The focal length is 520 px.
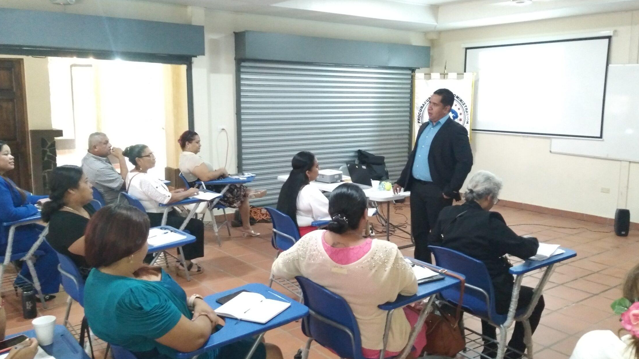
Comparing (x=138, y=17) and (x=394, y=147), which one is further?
(x=394, y=147)

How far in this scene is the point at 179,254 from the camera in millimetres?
4542

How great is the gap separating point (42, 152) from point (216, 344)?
6579mm

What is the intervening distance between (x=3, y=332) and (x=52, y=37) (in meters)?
3.73

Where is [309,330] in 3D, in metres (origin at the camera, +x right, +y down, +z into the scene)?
(-0.05, 0.71, 2.42)

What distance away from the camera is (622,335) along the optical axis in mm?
1458

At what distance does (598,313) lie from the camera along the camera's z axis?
12.3 ft

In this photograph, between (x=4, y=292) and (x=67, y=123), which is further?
(x=67, y=123)

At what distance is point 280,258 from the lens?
2.33 meters

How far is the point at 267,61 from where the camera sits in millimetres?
6519

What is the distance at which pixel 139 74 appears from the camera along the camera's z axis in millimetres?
7977

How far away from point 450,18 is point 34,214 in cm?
568

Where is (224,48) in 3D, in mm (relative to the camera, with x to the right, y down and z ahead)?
(-1153, -1591, 6252)

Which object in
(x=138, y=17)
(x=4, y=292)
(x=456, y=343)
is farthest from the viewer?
(x=138, y=17)

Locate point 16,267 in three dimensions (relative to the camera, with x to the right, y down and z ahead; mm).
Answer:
(-2480, 717, 4267)

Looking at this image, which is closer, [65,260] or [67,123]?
[65,260]

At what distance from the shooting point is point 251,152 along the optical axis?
6554mm

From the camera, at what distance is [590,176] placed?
6554mm

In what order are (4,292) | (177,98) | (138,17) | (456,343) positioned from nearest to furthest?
1. (456,343)
2. (4,292)
3. (138,17)
4. (177,98)

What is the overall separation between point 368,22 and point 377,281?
5.63 m

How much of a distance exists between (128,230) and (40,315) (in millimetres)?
2398

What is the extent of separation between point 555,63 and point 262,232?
4386mm

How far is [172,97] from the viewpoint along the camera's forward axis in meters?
6.82
